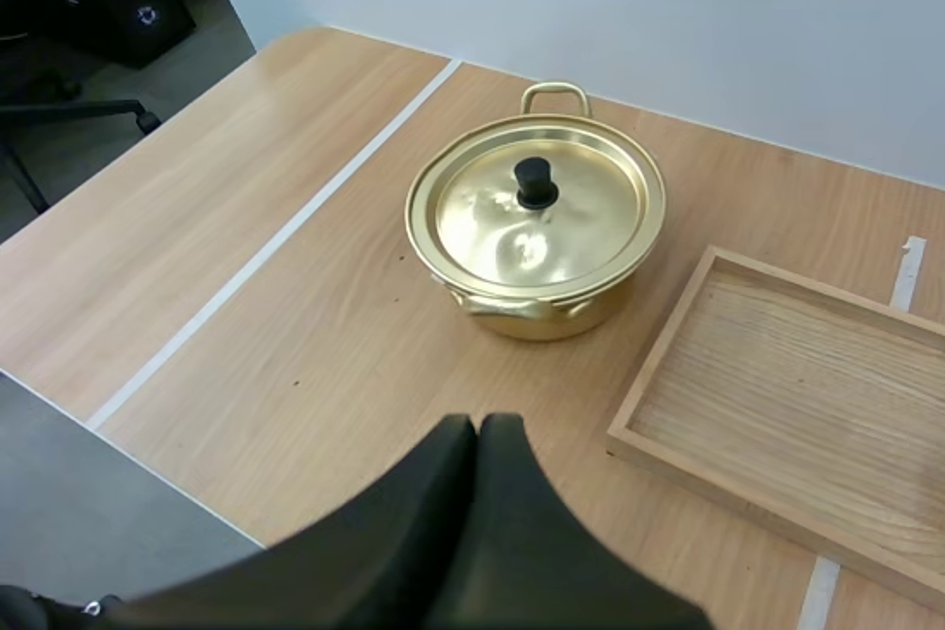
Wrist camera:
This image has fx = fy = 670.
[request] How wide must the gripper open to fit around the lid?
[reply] 169 mm
